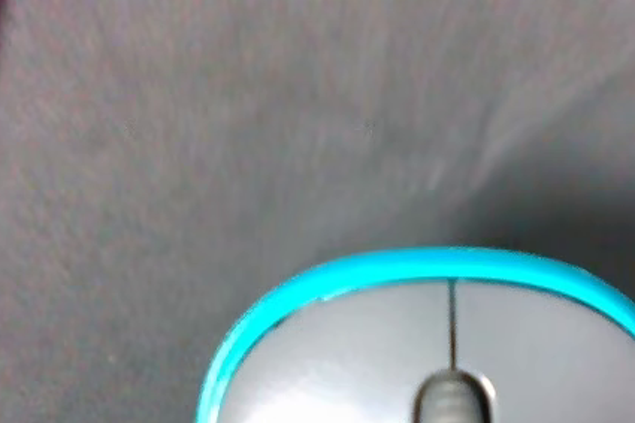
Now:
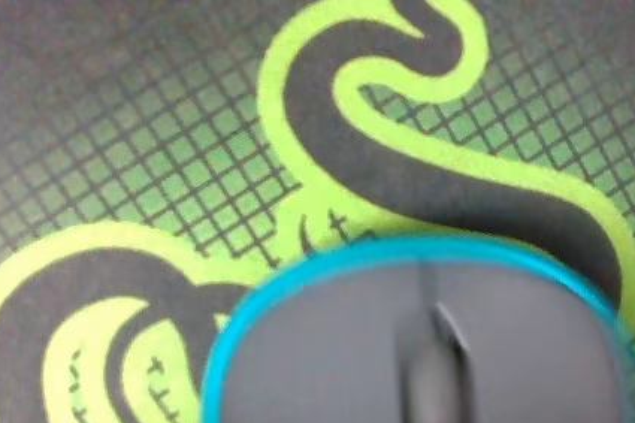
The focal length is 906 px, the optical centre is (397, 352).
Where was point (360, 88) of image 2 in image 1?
out of view
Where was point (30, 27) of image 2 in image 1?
out of view
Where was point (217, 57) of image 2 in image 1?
out of view
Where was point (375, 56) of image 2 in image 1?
out of view
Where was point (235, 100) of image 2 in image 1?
out of view
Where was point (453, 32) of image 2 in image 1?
out of view
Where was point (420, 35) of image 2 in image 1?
out of view
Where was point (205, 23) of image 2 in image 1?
out of view
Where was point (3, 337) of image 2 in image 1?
out of view
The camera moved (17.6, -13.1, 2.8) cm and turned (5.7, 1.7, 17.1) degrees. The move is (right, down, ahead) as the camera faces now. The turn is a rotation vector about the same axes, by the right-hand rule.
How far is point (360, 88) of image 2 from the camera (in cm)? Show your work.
In image 1: out of view, so can't triangulate
Estimated depth ≈ 13.6 cm
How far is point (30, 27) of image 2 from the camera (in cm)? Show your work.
In image 1: out of view, so can't triangulate
Estimated depth ≈ 13.3 cm
